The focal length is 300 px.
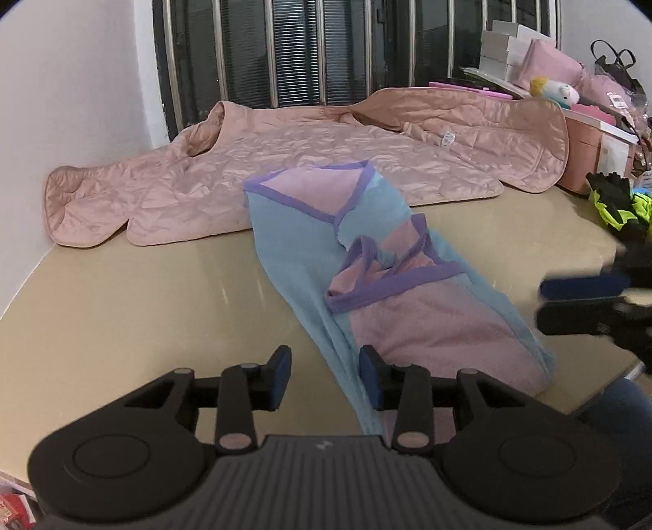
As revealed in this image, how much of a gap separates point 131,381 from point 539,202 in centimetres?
52.6

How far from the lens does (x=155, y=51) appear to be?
597 mm

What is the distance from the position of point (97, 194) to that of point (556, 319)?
0.634 metres

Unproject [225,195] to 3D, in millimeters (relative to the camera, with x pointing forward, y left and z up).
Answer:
(359, 127, 103)

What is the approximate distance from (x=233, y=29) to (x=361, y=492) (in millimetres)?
920

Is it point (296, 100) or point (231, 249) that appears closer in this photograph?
point (231, 249)

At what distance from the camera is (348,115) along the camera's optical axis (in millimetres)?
718

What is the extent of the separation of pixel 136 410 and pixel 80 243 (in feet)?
1.272

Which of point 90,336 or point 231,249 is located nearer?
point 90,336

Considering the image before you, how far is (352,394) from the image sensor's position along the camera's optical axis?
159 millimetres

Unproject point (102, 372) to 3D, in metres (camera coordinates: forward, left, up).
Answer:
(0.169, 0.163, -0.069)

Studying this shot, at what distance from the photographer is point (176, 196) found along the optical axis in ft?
1.212

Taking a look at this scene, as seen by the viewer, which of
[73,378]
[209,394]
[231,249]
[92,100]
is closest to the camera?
[209,394]

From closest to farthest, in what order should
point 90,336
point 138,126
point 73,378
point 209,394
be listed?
point 209,394 → point 73,378 → point 90,336 → point 138,126

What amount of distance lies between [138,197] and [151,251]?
0.157 m

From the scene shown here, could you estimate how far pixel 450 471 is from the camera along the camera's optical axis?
4.7 cm

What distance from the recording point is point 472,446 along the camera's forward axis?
0.053 m

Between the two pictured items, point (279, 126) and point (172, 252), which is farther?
point (279, 126)

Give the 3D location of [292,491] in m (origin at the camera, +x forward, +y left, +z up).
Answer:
(0.045, 0.006, -0.039)

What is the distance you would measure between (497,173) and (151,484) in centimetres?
53.2

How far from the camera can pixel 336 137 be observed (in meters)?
0.591

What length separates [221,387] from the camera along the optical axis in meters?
0.081

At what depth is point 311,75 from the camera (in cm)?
72.4
